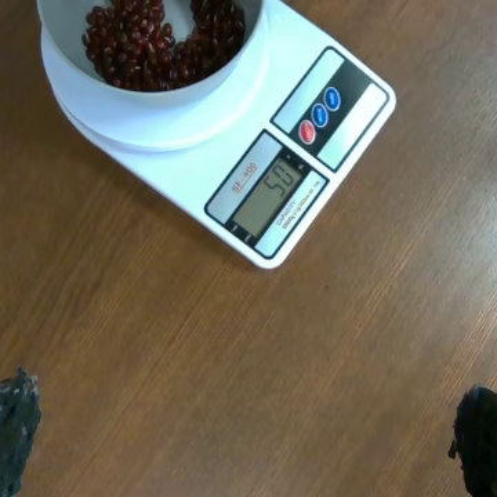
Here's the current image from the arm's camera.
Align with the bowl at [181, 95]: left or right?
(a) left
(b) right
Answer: (a) left
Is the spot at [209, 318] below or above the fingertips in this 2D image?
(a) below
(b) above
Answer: (b) above
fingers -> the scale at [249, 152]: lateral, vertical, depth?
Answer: 0.3 centimeters to the left, then 0.0 centimeters up, then 22.0 centimeters forward
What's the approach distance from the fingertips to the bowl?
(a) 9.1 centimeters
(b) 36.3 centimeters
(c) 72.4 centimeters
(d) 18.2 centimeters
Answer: (d) 18.2 centimeters
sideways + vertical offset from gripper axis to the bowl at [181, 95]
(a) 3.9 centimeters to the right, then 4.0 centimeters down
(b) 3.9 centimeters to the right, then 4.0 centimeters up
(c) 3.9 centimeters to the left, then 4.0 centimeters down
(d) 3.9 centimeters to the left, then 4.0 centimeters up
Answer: (d) 3.9 centimeters to the left, then 4.0 centimeters up
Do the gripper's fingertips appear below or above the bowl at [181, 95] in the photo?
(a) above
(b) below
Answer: (b) below
